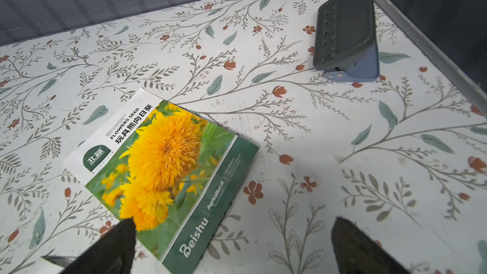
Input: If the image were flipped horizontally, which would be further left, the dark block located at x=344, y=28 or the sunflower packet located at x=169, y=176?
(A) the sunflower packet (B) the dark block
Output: B
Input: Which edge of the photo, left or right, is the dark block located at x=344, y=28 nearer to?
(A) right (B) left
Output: A
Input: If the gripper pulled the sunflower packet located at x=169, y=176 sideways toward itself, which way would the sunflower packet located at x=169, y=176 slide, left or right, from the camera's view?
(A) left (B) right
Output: B
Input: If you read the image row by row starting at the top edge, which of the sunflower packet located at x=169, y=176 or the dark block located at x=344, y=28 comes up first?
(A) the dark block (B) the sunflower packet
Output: A
